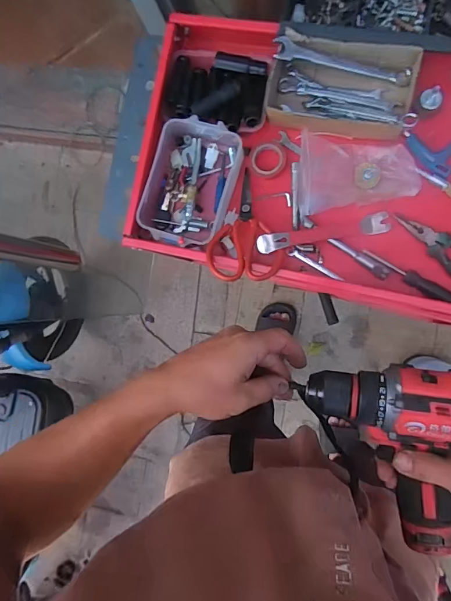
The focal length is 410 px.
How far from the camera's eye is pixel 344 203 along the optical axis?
59.9cm

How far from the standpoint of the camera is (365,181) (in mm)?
599

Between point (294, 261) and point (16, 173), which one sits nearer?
point (294, 261)

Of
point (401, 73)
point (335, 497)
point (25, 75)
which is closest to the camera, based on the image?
point (335, 497)

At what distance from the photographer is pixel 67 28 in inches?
49.92

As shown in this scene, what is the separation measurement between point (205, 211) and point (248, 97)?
0.188m

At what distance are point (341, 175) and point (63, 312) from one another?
1014 mm

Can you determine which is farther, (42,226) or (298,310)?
(42,226)

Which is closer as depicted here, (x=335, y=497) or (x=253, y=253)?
(x=335, y=497)

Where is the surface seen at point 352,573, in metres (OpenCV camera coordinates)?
(0.086, 0.185, 0.275)

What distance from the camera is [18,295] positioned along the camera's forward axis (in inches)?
41.59

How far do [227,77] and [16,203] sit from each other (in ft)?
3.532

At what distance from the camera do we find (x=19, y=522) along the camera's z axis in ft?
0.986

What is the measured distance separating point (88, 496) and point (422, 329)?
3.484 feet

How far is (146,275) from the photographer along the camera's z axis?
132.3 cm

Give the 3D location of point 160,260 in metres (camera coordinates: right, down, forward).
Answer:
(-0.208, -0.130, 1.305)

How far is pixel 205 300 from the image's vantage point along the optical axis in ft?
4.322

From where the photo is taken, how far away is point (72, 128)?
4.481ft

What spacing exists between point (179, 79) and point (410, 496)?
0.631m

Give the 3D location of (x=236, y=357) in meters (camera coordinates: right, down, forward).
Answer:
(0.009, 0.047, 0.336)

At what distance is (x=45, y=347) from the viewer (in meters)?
1.174

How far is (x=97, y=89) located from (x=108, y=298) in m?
0.682

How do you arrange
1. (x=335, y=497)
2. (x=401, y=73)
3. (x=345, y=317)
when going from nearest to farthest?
(x=335, y=497), (x=401, y=73), (x=345, y=317)
